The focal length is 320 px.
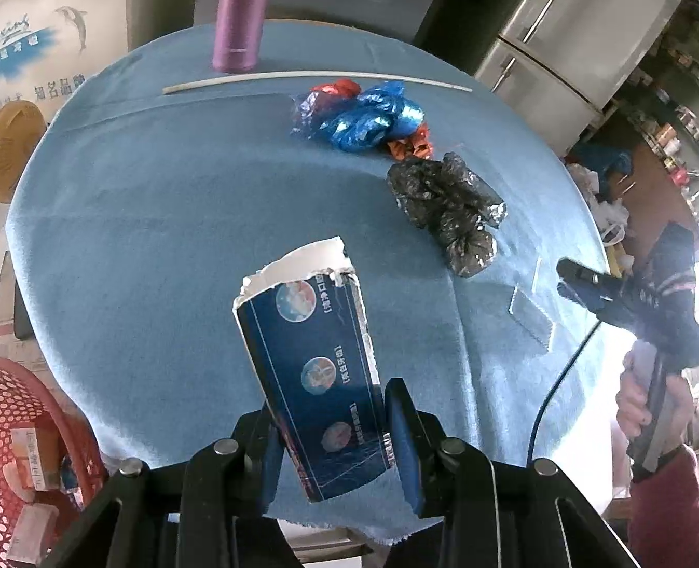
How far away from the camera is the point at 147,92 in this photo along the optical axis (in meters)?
0.276

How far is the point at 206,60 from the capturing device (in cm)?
33.7

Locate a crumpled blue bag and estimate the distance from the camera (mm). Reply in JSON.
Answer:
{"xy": [372, 115], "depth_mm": 278}

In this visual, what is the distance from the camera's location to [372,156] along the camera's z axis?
0.312 metres

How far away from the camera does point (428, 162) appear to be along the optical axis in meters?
0.269

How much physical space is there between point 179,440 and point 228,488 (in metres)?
0.119

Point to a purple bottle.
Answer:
(240, 12)

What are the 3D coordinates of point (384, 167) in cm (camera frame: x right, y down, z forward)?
(3.6, -11.9, 31.0)

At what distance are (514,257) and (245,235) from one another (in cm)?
27.0

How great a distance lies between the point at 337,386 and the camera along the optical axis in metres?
0.094

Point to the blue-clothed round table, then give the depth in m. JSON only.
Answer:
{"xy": [154, 261], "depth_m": 0.193}

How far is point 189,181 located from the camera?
0.232 metres

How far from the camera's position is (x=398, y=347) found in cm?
22.1

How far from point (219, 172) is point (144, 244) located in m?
0.091

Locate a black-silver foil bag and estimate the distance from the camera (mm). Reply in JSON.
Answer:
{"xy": [450, 204], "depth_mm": 262}

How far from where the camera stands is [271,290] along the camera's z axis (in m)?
0.084

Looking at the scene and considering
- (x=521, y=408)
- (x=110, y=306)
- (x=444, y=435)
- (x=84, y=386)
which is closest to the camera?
(x=444, y=435)

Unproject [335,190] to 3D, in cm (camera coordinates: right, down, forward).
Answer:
(-1.2, -8.3, 27.3)

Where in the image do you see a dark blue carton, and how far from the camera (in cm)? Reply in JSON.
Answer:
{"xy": [315, 364], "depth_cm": 9.1}

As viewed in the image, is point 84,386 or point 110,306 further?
point 110,306

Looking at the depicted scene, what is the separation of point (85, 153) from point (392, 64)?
512 mm

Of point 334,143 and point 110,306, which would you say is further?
point 334,143

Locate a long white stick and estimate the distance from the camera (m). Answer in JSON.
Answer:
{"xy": [293, 74], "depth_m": 0.358}
